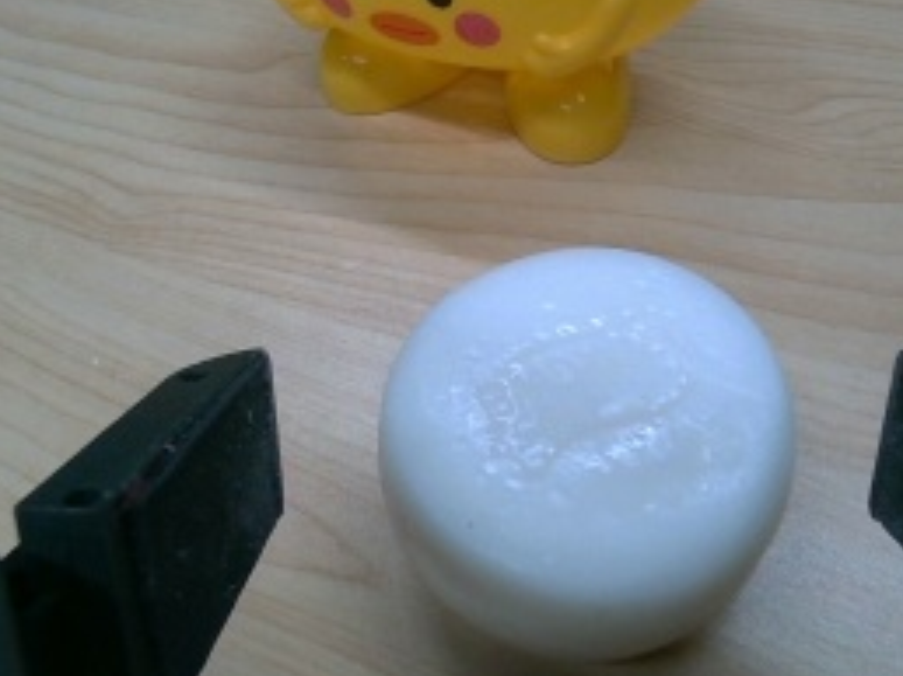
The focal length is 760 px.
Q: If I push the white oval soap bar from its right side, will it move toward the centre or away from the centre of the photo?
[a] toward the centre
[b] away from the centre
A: [a]
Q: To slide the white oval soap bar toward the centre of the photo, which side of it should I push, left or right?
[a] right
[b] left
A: [a]
